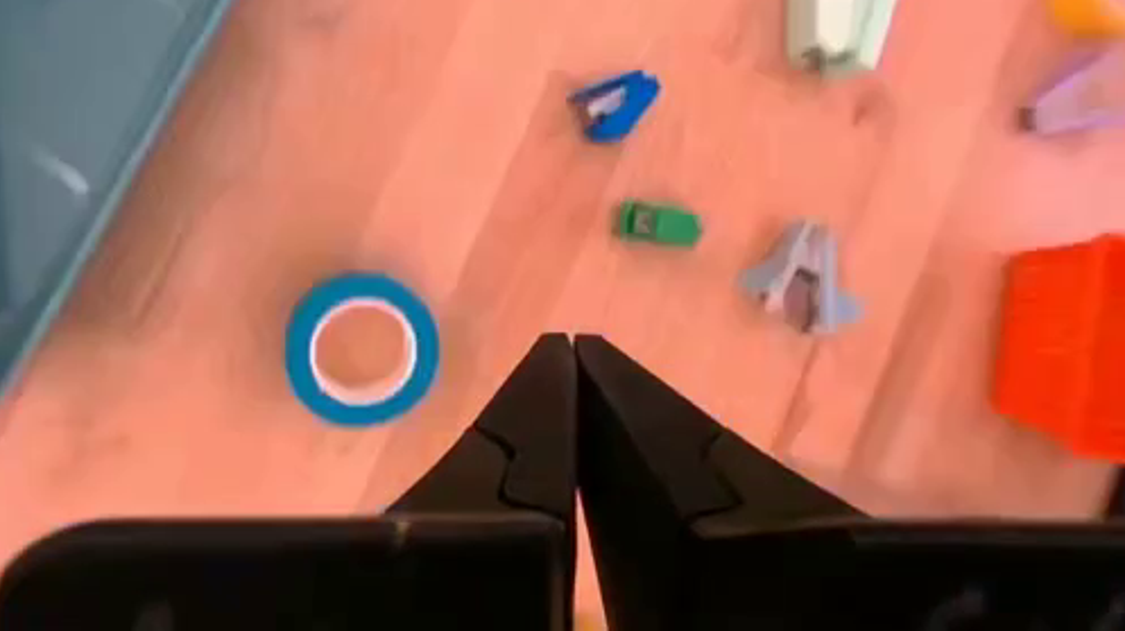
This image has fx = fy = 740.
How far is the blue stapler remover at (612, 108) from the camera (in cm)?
33.6
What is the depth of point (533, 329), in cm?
33.8
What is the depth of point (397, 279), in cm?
32.1
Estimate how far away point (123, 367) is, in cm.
29.2
